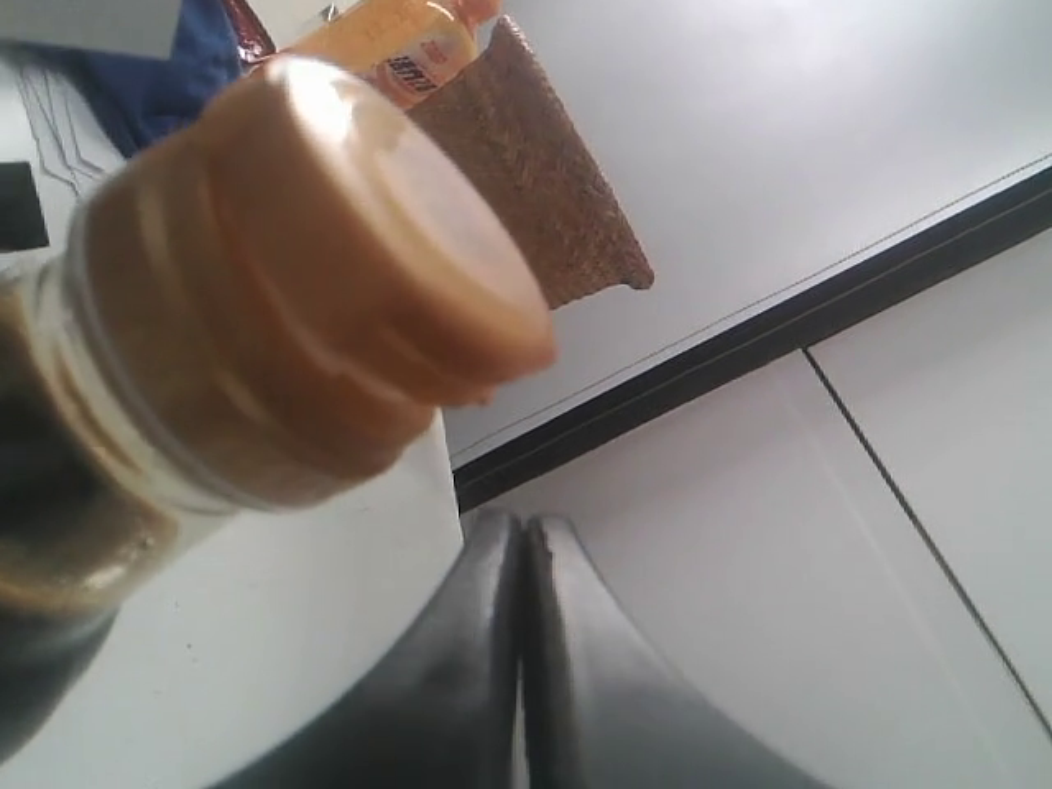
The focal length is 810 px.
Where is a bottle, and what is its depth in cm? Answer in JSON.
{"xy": [260, 311], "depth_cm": 7.0}
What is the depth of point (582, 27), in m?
1.732
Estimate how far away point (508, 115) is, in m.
0.616
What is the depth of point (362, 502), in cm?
57.9
